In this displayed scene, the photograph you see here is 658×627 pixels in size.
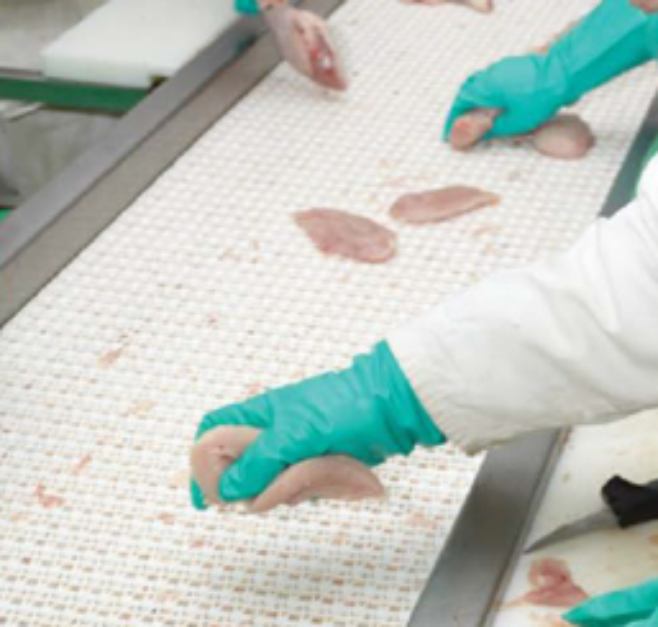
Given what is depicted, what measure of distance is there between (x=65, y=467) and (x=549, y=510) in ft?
1.70

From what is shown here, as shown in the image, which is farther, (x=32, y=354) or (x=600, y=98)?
(x=600, y=98)

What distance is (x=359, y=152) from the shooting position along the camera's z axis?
217cm

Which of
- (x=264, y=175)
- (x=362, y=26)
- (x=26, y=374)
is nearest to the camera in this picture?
(x=26, y=374)

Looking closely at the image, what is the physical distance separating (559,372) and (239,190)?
831mm

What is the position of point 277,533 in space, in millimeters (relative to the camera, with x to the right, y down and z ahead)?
(-52, 225, 1436)

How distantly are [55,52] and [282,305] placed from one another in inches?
41.1

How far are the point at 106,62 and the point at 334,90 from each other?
447mm

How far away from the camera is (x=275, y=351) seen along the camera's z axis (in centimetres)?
170

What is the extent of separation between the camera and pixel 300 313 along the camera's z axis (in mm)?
1768

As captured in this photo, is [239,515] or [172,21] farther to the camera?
[172,21]

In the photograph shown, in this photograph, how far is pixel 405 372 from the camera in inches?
53.5

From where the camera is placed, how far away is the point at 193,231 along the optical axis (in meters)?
1.95

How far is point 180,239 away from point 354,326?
0.32 meters

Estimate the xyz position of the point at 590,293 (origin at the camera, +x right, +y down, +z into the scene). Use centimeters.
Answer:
(24, -2, 132)

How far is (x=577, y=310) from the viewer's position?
1.32m

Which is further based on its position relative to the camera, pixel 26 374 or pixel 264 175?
pixel 264 175

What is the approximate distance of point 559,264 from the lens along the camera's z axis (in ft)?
4.44

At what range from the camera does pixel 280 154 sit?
7.08ft

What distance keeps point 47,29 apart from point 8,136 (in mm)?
310

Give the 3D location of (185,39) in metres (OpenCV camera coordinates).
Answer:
(-0.25, -0.48, 2.60)

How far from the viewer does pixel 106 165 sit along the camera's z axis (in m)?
2.10

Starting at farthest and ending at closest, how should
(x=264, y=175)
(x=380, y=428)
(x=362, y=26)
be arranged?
1. (x=362, y=26)
2. (x=264, y=175)
3. (x=380, y=428)
